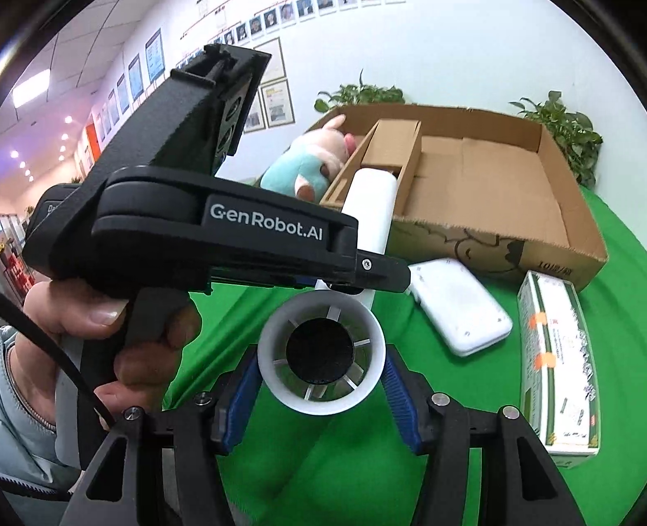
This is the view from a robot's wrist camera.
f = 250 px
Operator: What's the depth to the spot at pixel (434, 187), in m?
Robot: 0.349m
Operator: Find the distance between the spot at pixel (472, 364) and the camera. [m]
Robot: 0.166m
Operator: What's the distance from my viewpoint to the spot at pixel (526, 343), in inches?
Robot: 6.4in
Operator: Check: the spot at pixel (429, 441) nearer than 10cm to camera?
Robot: Yes
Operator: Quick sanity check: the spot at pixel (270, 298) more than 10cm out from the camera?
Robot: Yes
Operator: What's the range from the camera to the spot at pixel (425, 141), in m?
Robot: 0.449m
